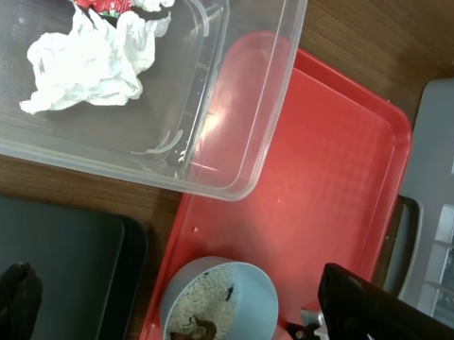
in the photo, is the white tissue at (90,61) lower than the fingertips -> No.
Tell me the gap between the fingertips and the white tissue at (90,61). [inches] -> The white tissue at (90,61) is 6.8 in away.
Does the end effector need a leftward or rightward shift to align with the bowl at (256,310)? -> Right.
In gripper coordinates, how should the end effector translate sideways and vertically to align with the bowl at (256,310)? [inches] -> Move the gripper 3.1 in to the right and 7.7 in down.
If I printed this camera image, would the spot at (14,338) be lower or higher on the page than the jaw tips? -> In the camera image, the spot at (14,338) appears lower than the jaw tips.
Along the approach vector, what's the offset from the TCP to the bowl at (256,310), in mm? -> About 150 mm, forward only.
